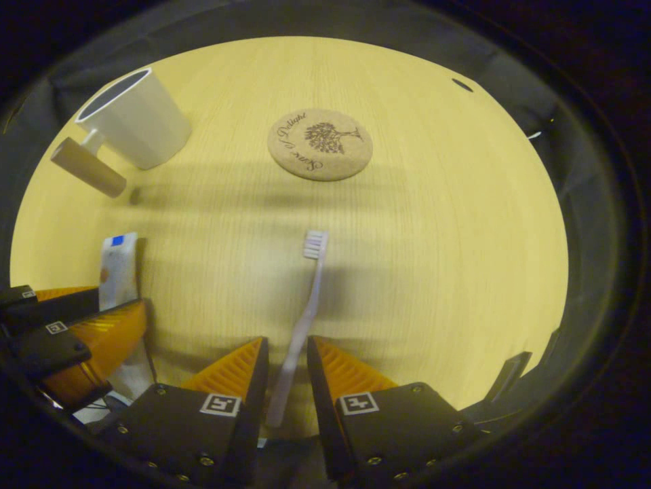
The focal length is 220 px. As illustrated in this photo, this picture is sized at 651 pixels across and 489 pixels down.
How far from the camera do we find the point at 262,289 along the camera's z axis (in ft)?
0.479

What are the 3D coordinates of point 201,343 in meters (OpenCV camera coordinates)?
(-0.092, 0.087, 0.130)

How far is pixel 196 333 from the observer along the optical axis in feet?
0.433

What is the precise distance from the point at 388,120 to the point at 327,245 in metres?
0.173

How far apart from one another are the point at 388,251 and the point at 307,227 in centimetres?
6.5

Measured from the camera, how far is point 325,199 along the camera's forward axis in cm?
16.6

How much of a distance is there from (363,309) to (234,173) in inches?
6.27

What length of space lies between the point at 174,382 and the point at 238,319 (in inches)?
3.94

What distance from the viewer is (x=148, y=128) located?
107 millimetres

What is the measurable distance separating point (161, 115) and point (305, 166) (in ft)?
0.452

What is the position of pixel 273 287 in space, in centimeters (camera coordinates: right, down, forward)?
(-3.6, 3.4, 14.7)

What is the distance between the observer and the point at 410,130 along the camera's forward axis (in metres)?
0.195

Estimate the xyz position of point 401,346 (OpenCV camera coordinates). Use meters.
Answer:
(0.065, 0.090, 0.150)

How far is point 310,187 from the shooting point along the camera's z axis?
167 millimetres

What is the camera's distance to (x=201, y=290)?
0.139 meters

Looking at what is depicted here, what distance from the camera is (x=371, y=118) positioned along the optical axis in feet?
0.632

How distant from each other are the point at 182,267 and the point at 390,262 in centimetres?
16.0

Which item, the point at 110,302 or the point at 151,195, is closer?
the point at 110,302

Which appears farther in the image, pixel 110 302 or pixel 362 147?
pixel 362 147

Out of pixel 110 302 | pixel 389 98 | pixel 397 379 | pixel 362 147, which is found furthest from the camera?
pixel 389 98

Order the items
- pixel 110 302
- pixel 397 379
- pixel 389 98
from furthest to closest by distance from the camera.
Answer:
pixel 389 98, pixel 397 379, pixel 110 302

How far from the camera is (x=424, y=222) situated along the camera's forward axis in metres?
0.172
